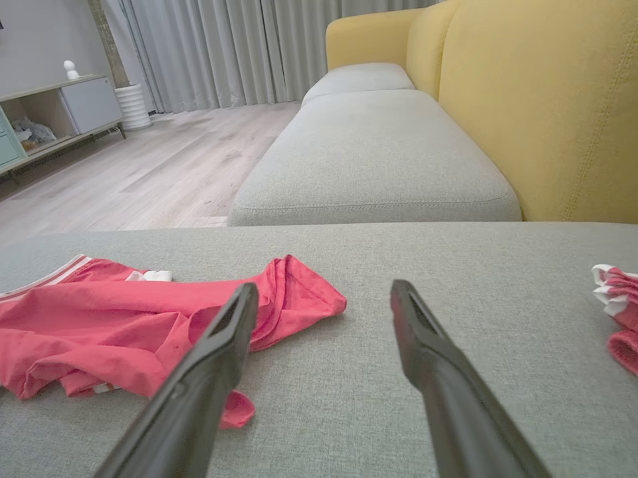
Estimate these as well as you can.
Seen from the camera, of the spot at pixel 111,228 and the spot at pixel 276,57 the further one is the spot at pixel 276,57.
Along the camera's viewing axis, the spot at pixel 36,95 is 7 ft out.
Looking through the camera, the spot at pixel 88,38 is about 9 ft away.
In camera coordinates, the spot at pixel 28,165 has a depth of 8 ft.
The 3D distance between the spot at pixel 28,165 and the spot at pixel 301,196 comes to 9 ft.
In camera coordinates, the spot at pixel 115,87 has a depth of 10 ft.
